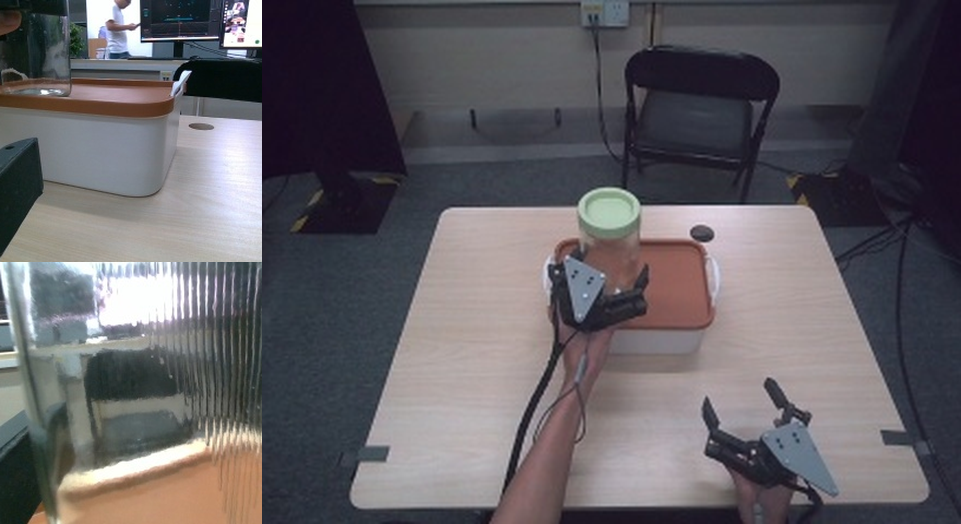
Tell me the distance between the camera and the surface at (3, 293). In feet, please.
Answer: 5.0 feet
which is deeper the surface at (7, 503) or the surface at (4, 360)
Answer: The surface at (4, 360)
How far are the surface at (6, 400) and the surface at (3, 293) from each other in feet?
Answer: 2.1 feet
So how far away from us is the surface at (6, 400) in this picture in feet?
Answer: 4.4 feet
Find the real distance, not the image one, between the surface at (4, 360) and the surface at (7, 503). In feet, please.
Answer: 4.4 feet
